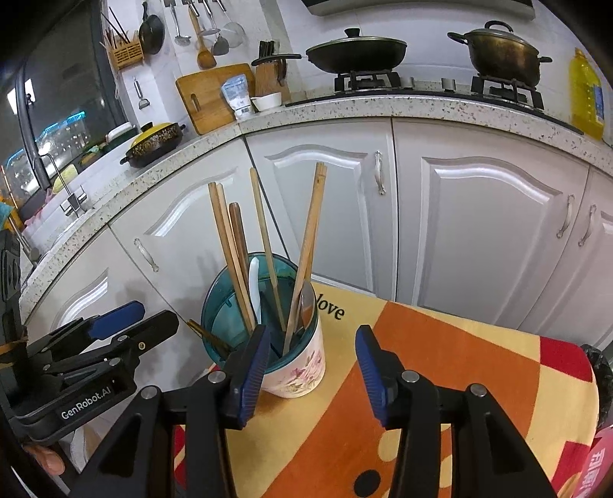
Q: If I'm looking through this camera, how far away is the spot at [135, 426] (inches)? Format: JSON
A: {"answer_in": 2.0}
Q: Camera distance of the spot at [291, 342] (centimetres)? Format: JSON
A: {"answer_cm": 21.6}
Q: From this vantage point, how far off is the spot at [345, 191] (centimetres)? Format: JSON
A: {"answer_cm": 58.7}
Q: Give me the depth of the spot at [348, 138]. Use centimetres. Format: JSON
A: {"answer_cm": 46.7}
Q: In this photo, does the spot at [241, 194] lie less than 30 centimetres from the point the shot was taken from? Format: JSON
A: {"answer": false}
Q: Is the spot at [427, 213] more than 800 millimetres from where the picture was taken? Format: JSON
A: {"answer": false}
